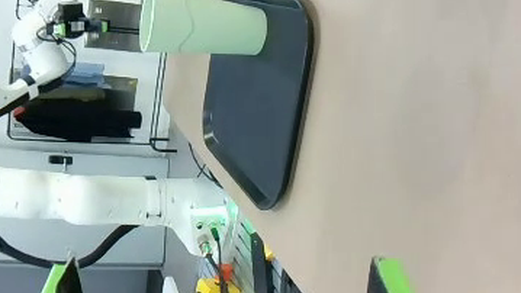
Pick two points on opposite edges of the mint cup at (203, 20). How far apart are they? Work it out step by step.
Physical size ≈ 16.6 cm
Endpoints: (141, 18), (266, 22)
Size in pixels = √((266 − 141)² + (22 − 18)²) = 125 px
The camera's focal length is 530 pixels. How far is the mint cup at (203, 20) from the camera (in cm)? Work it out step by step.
Depth = focal length × physical size ÷ size in pixels = 530 × 16.6 ÷ 125 = 70.4 cm
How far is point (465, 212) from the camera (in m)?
0.34
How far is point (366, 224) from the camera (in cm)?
45.7
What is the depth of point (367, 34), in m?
0.47
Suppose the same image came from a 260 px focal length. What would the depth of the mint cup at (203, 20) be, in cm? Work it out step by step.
Depth = focal length × physical size ÷ size in pixels = 260 × 16.6 ÷ 125 = 34.5 cm
